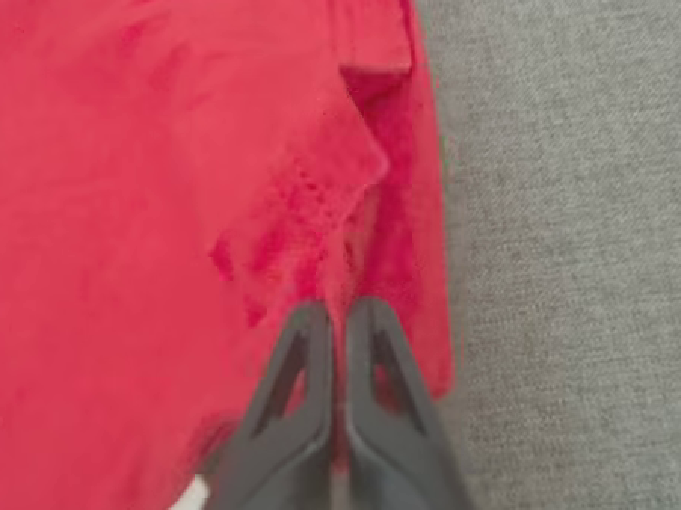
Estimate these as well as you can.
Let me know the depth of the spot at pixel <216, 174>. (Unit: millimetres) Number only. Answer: 164
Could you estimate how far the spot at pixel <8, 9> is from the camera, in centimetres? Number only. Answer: 20.9
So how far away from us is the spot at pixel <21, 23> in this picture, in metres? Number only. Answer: 0.207
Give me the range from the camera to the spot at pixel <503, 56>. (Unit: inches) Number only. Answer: 7.2
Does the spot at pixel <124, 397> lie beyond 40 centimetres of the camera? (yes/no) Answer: No
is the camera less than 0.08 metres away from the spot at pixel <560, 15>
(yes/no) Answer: No
